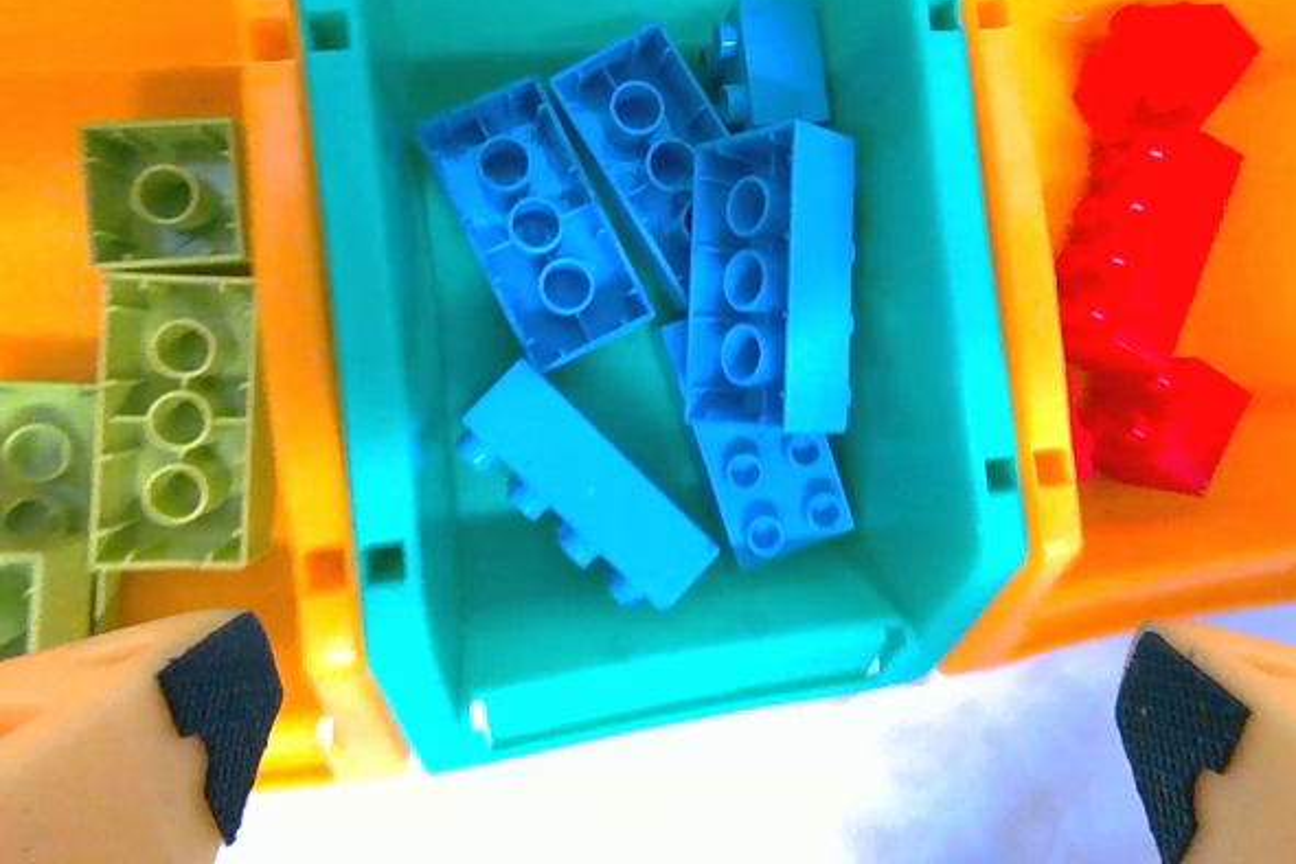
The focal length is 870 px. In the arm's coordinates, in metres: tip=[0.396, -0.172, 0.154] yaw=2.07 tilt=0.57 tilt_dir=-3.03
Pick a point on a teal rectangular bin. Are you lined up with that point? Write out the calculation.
Teal rectangular bin: pixel (371, 360)
Spot straight below the gripper: (588, 528)
Gap right in the picture ≈ -0.042 m
Gap up in the picture ≈ 0.034 m
Picture right, in the arm's axes = (cos(yaw), sin(yaw)) = (cos(2.07), sin(2.07)) = (-0.479, 0.878)
Picture up, in the arm's axes = (-sin(yaw), cos(yaw)) = (-0.878, -0.479)
Move = gap right × picture right + gap up × picture up = -0.042 × (-0.479, 0.878) + 0.034 × (-0.878, -0.479) = (-0.010, -0.053) m
Goal = tip + move = (0.396, -0.172) + (-0.010, -0.053) = (0.386, -0.225) m
Distance to move = √((-0.010)² + (-0.053)²) = 0.054 m
Lined up (within 0.02 m)? 0.054 ≥ 0.02, so no
